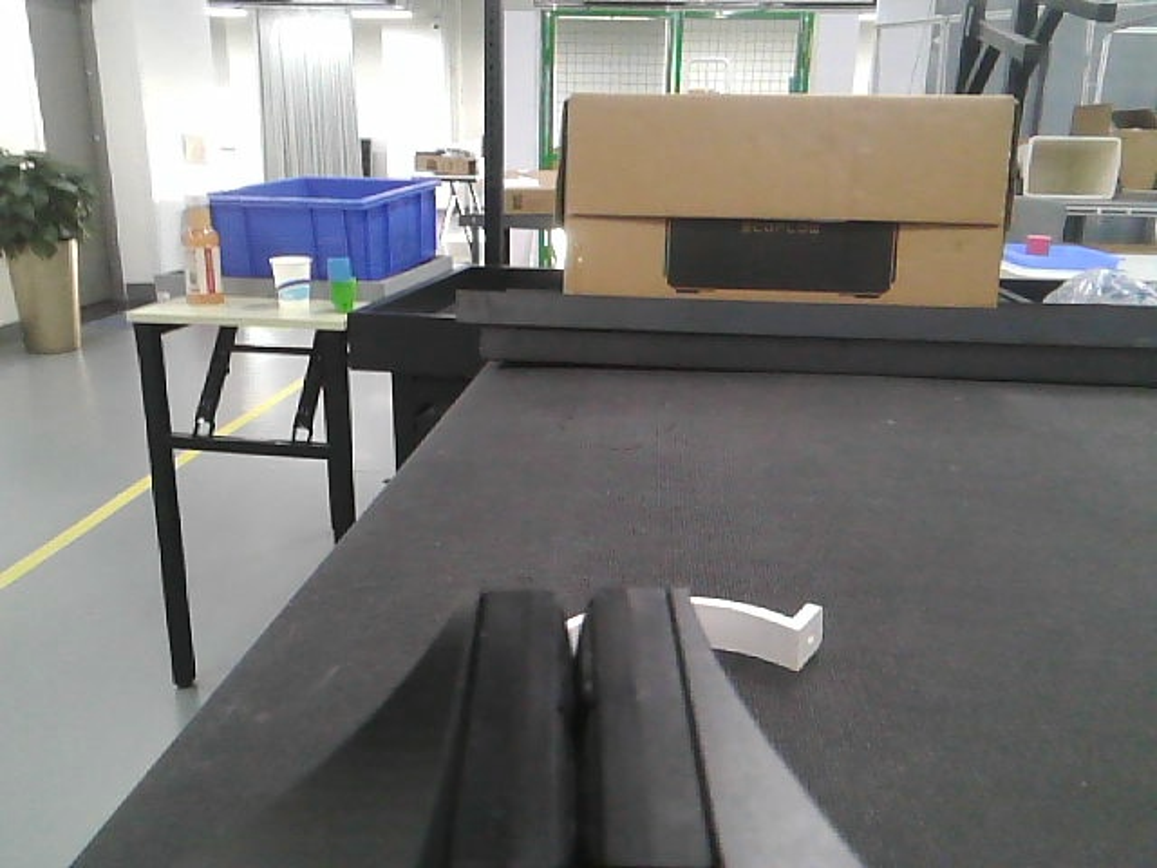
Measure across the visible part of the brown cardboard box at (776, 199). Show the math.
True size ≈ 48.7 cm
Endpoints: (564, 198), (1005, 201)
Apparent size = √((1005 - 564)² + (201 - 198)²) = 441 px
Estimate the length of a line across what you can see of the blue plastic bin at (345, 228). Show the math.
True size ≈ 47.3 cm
Endpoints: (213, 225), (433, 230)
Apparent size = √((433 - 213)² + (230 - 225)²) = 220 px
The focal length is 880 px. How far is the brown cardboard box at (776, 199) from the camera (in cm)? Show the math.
Distance = focal length × true size / apparent size = 880 × 48.7 / 441 = 97.2 cm
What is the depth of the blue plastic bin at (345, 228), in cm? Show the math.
Distance = focal length × true size / apparent size = 880 × 47.3 / 220 = 189.2 cm
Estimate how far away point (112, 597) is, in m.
2.193
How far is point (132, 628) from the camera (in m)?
2.050
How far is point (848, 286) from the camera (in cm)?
101.2
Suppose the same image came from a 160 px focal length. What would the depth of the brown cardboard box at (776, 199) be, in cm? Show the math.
Distance = focal length × true size / apparent size = 160 × 48.7 / 441 = 17.7 cm
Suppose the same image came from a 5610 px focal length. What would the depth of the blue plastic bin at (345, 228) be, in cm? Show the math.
Distance = focal length × true size / apparent size = 5610 × 47.3 / 220 = 1206.2 cm
